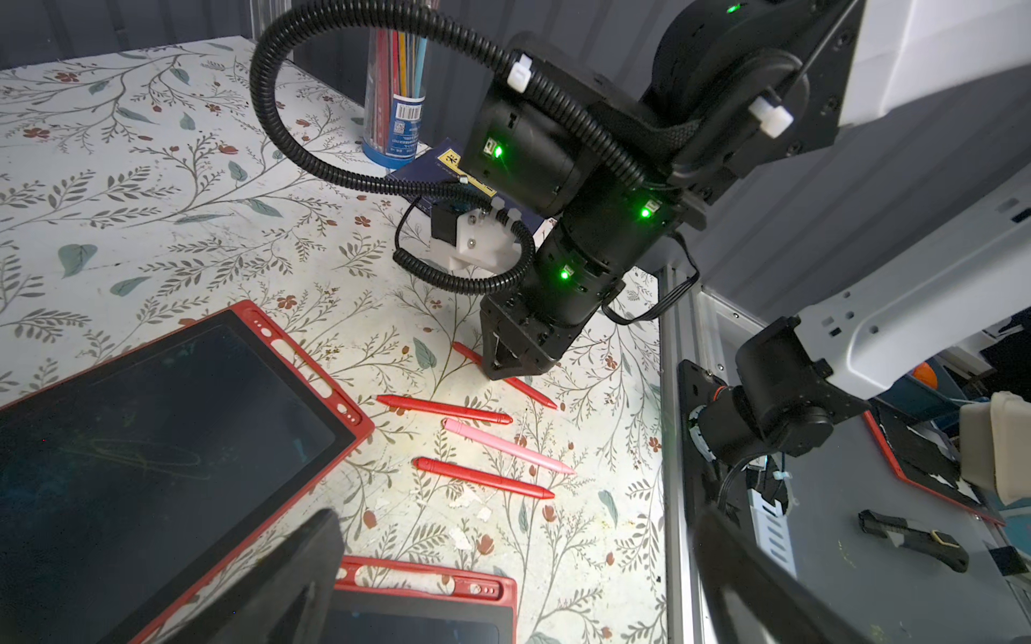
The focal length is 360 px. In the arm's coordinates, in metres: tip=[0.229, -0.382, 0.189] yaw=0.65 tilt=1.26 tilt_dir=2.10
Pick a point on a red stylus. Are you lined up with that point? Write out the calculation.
Red stylus: at (431, 466)
Where the gripper would land if lowered straight down: (410, 616)
Gap right in the picture ≈ -0.002 m
Gap up in the picture ≈ 0.082 m
Picture right, in the arm's axes = (cos(yaw), sin(yaw)) = (cos(0.65), sin(0.65)) = (0.796, 0.605)
Picture up, in the arm's axes = (-sin(yaw), cos(yaw)) = (-0.605, 0.796)
Move = gap right × picture right + gap up × picture up = -0.002 × (0.796, 0.605) + 0.082 × (-0.605, 0.796) = (-0.051, 0.064) m
Target = tip + move = (0.229, -0.382) + (-0.051, 0.064) = (0.178, -0.318) m
Length of the move = √((-0.051)² + 0.064²) = 0.082 m
Lined up (within 0.02 m)? 0.082 ≥ 0.02, so no
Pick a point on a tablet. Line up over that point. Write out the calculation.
Tablet: at (166, 450)
Where the gripper would land if lowered straight down: (410, 616)
Gap right in the picture ≈ -0.156 m
Gap up in the picture ≈ 0.066 m
Picture right, in the arm's axes = (cos(yaw), sin(yaw)) = (cos(0.65), sin(0.65)) = (0.796, 0.605)
Picture up, in the arm's axes = (-sin(yaw), cos(yaw)) = (-0.605, 0.796)
Move = gap right × picture right + gap up × picture up = -0.156 × (0.796, 0.605) + 0.066 × (-0.605, 0.796) = (-0.164, -0.042) m
Target = tip + move = (0.229, -0.382) + (-0.164, -0.042) = (0.065, -0.424) m
Length of the move = √((-0.164)² + (-0.042)²) = 0.169 m
Already lined up (within 0.02 m)? 0.169 ≥ 0.02, so no
